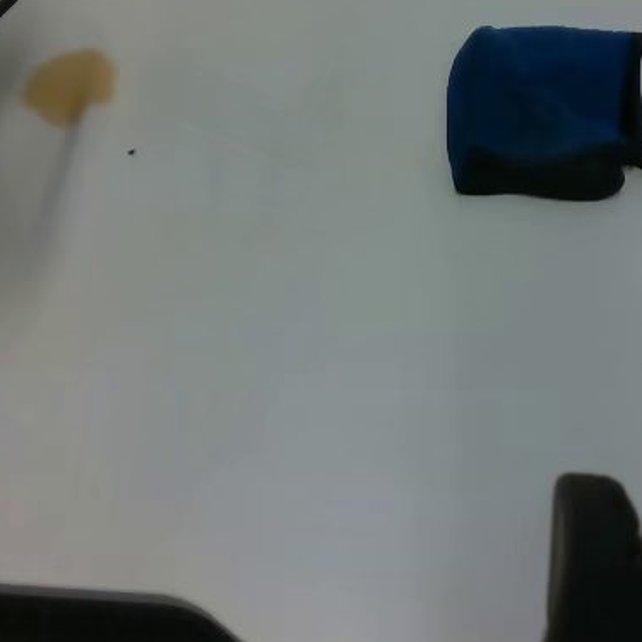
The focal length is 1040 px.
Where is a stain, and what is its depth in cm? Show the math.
Location: (76, 81)
Endpoints: (35, 110), (108, 59)
Size in the image = √((108 - 35)² + (110 - 59)²) = 89 px
True size ≈ 5.4 cm
Distance from the camera = focal length · true size / size in the image = 1040 · 5.4 / 89 = 63.1 cm
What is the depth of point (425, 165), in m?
0.596
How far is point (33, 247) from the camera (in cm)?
56.6
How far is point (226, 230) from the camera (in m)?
0.572
